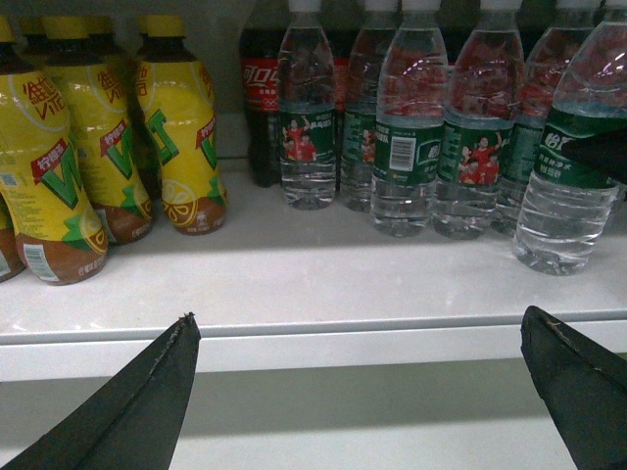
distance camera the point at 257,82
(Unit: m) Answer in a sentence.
The estimated depth of the point at 257,82 from the camera is 0.444 metres.
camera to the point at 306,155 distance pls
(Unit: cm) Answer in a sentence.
Looking through the camera, the point at 306,155 is about 42.7 centimetres away.
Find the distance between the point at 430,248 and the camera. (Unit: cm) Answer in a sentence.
The depth of the point at 430,248 is 39.3 centimetres.
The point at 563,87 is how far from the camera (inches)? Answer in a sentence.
The point at 563,87 appears at a camera distance of 11.6 inches.
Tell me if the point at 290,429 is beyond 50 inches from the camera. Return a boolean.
false
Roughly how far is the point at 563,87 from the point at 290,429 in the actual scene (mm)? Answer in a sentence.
Measured in 3D, the distance from the point at 563,87 to the point at 290,429 is 455 millimetres.
